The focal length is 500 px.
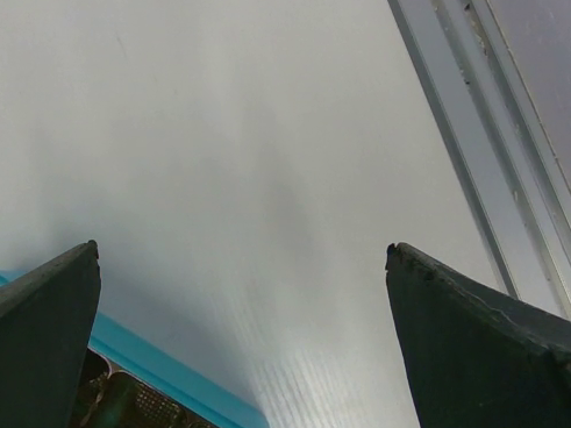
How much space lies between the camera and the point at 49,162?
11.45 inches

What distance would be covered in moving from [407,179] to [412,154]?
1.6 cm

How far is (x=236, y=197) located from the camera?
0.297 meters

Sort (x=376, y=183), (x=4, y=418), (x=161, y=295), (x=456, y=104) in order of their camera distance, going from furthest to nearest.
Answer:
1. (x=456, y=104)
2. (x=376, y=183)
3. (x=161, y=295)
4. (x=4, y=418)

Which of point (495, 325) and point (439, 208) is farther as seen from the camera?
point (439, 208)

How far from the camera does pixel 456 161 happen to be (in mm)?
316

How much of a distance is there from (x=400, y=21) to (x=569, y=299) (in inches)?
7.98

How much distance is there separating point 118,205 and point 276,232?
95 mm

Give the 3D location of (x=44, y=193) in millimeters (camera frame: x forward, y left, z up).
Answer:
(288, 143, 12)

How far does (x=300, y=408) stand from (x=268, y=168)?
138 millimetres

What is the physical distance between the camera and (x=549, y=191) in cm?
33.7

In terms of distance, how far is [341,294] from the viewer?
0.294 meters

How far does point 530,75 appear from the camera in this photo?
1.149ft

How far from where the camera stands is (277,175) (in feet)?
0.988

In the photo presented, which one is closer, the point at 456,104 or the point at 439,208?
the point at 439,208

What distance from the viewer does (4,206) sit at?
0.934 ft

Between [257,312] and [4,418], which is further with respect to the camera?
[257,312]

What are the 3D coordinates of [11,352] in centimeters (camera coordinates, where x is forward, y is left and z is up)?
(9.0, 5.1, -2.6)

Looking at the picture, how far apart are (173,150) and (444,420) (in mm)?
229

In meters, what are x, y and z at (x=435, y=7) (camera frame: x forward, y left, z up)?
(0.346, -0.102, 0.141)

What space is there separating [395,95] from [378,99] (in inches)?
0.44

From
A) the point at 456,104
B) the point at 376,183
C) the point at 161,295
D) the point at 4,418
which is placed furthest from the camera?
the point at 456,104

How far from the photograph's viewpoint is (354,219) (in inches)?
11.86
